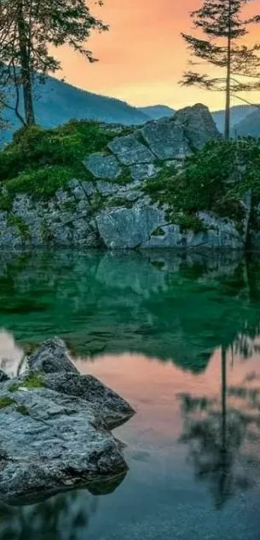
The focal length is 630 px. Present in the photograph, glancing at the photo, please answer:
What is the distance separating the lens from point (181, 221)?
3054 cm

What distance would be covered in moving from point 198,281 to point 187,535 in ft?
49.3

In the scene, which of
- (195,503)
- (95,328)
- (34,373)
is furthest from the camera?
(95,328)

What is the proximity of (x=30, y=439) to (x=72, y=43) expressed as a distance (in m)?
33.4

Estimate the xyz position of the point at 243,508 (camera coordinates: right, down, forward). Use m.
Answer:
(1.21, 2.55, 6.97)

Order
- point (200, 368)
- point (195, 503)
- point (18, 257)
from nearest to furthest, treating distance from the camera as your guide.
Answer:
1. point (195, 503)
2. point (200, 368)
3. point (18, 257)

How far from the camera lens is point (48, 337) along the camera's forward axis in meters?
14.2

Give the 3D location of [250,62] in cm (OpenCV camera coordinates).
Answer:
(875, -1509, 4548)

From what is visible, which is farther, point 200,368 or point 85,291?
point 85,291

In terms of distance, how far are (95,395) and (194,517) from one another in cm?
329

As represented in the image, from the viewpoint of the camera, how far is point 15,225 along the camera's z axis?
32.9 meters

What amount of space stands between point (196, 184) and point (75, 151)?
315 inches

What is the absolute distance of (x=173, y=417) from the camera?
9462 millimetres

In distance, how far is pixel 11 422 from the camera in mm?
8303

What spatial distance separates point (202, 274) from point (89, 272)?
4218mm

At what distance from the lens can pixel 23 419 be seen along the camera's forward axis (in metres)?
8.33

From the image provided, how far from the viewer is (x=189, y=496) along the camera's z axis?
7.24 meters

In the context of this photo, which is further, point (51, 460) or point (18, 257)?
point (18, 257)

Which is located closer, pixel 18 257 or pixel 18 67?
pixel 18 257

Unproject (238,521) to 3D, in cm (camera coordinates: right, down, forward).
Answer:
(111, 258, 669)

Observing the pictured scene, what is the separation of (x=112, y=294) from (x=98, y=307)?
6.16 feet

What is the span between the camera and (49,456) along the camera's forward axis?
7.69m

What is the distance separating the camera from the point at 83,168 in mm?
34635
